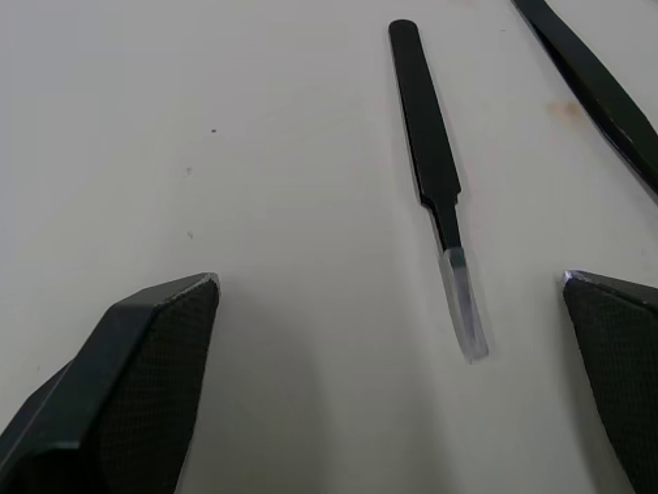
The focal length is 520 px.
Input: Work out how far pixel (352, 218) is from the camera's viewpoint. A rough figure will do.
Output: Approximately 11 cm.
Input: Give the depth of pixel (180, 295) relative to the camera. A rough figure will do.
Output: The depth is 8 cm.
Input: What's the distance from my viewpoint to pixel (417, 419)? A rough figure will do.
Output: Close to 9 cm.
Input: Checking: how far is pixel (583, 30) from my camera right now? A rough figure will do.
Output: The camera is 15 cm from pixel (583, 30).
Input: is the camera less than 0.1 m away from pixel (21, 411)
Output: yes
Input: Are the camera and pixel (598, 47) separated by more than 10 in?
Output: no
